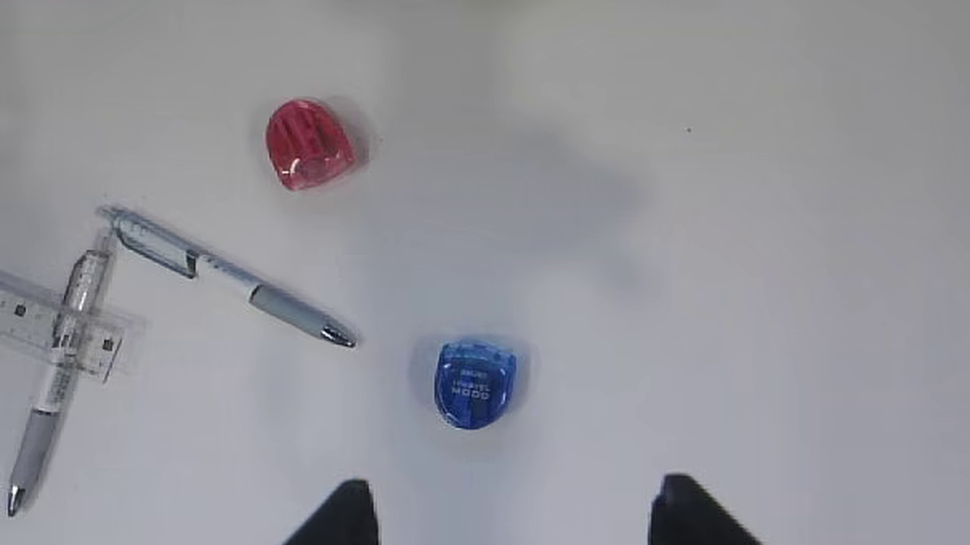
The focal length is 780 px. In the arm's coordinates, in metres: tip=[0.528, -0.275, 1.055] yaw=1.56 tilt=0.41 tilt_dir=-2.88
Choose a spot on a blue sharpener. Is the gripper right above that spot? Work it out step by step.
Blue sharpener: at (476, 383)
Where the gripper would land: (561, 371)
Gap right in the image ≈ -0.039 m
Gap up in the image ≈ -0.004 m
Image right, in the arm's axes = (cos(yaw), sin(yaw)) = (cos(1.56), sin(1.56)) = (0.011, 1.000)
Image up, in the arm's axes = (-sin(yaw), cos(yaw)) = (-1.000, 0.011)
Move = gap right × image right + gap up × image up = -0.039 × (0.011, 1.000) + (-0.004) × (-1.000, 0.011) = (0.004, -0.039) m
Target = tip + move = (0.528, -0.275) + (0.004, -0.039) = (0.532, -0.314) m
Length of the move = √(0.004² + (-0.039)²) = 0.039 m
Lined up (within 0.02 m)? 0.039 ≥ 0.02, so no
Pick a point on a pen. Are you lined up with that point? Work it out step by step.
Pen: at (226, 276)
Where the gripper would land: (561, 371)
Gap right in the image ≈ -0.167 m
Gap up in the image ≈ 0.046 m
Image right, in the arm's axes = (cos(yaw), sin(yaw)) = (cos(1.56), sin(1.56)) = (0.011, 1.000)
Image up, in the arm's axes = (-sin(yaw), cos(yaw)) = (-1.000, 0.011)
Move = gap right × image right + gap up × image up = -0.167 × (0.011, 1.000) + 0.046 × (-1.000, 0.011) = (-0.048, -0.166) m
Target = tip + move = (0.528, -0.275) + (-0.048, -0.166) = (0.480, -0.441) m
Length of the move = √((-0.048)² + (-0.166)²) = 0.173 m
Lined up (within 0.02 m)? 0.173 ≥ 0.02, so no
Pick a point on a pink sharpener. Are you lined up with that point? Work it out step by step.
Pink sharpener: at (307, 141)
Where the gripper would land: (561, 371)
Gap right in the image ≈ -0.124 m
Gap up in the image ≈ 0.113 m
Image right, in the arm's axes = (cos(yaw), sin(yaw)) = (cos(1.56), sin(1.56)) = (0.011, 1.000)
Image up, in the arm's axes = (-sin(yaw), cos(yaw)) = (-1.000, 0.011)
Move = gap right × image right + gap up × image up = -0.124 × (0.011, 1.000) + 0.113 × (-1.000, 0.011) = (-0.114, -0.123) m
Target = tip + move = (0.528, -0.275) + (-0.114, -0.123) = (0.414, -0.398) m
Length of the move = √((-0.114)² + (-0.123)²) = 0.168 m
Lined up (within 0.02 m)? 0.168 ≥ 0.02, so no
